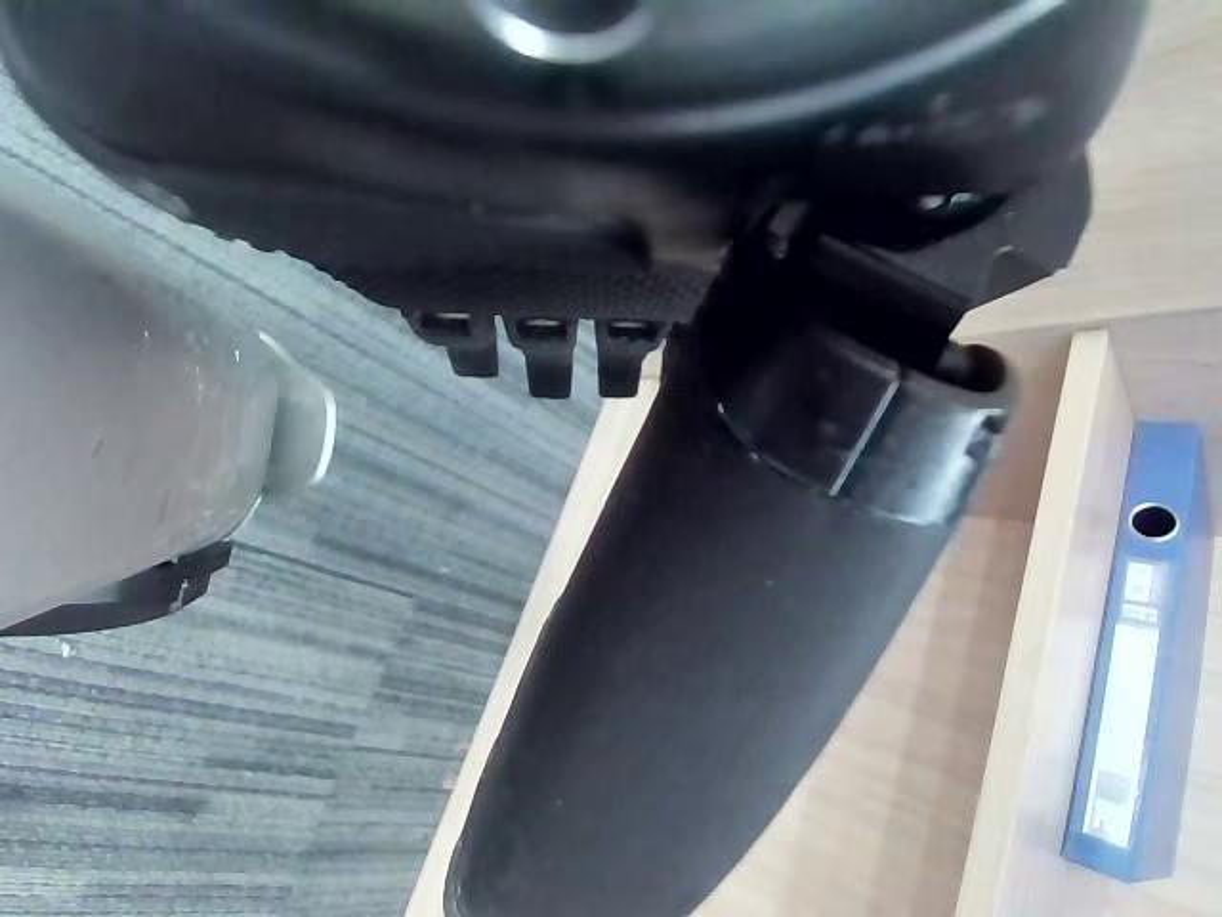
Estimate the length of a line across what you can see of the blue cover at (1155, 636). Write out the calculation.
Physical size ≈ 29.4 cm
Edges: (1115, 875), (1192, 427)
Apparent size = √((1192 − 1115)² + (875 − 427)²) = 455 px
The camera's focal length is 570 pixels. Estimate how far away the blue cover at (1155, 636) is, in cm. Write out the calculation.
Depth = focal length × physical size ÷ apparent size = 570 × 29.4 ÷ 455 = 36.8 cm
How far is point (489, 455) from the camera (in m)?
0.588
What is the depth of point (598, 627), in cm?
5.7
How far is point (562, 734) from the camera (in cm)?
6.0
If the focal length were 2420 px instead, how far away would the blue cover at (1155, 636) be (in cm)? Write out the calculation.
Depth = focal length × physical size ÷ apparent size = 2420 × 29.4 ÷ 455 = 156.4 cm
